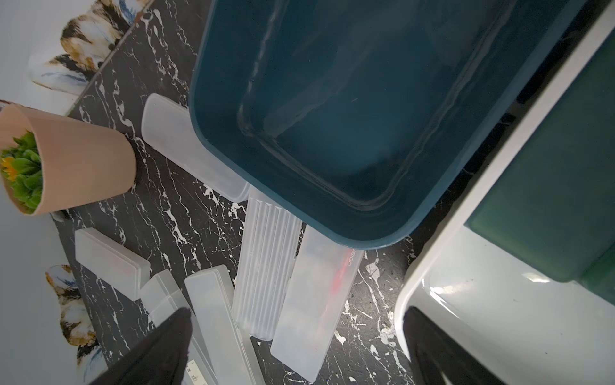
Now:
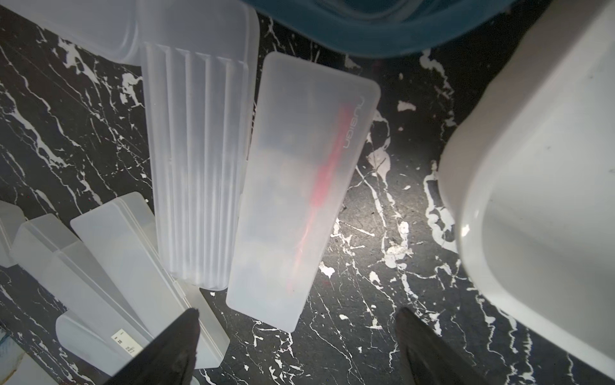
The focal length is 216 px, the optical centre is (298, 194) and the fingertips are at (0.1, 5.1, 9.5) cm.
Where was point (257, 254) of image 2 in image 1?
[294, 319]
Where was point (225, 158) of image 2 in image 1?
[282, 255]
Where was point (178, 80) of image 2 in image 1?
[263, 214]
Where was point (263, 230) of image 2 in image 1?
[299, 303]
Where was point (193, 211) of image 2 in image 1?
[258, 283]
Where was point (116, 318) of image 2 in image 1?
[192, 351]
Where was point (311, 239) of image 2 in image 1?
[328, 315]
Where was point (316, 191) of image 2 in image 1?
[333, 285]
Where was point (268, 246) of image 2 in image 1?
[302, 314]
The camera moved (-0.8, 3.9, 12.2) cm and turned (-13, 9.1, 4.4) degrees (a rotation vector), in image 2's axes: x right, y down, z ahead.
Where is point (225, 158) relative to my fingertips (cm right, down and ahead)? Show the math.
Match in image 1: (282, 255)
Lens distortion: small, but non-square pixels can throw off triangulation
Estimated depth ≈ 16.5 cm
Right of the camera ≈ -5.6 cm
Down from the camera ≈ -2.5 cm
From the fingertips = (right, down, depth) - fingertips = (-5.6, -2.5, 16.5) - (0.1, 5.1, 9.5) = (-5.7, -7.6, 7.0) cm
Between the fingers? no
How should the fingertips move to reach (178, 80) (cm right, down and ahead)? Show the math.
Match in image 1: (263, 214)
Lens distortion: small, but non-square pixels can throw off triangulation
Estimated depth ≈ 15.3 cm
Right of the camera ≈ -8.5 cm
Down from the camera ≈ -7.6 cm
From the fingertips = (right, down, depth) - fingertips = (-8.5, -7.6, 15.3) - (0.1, 5.1, 9.5) = (-8.6, -12.7, 5.8) cm
Between the fingers? no
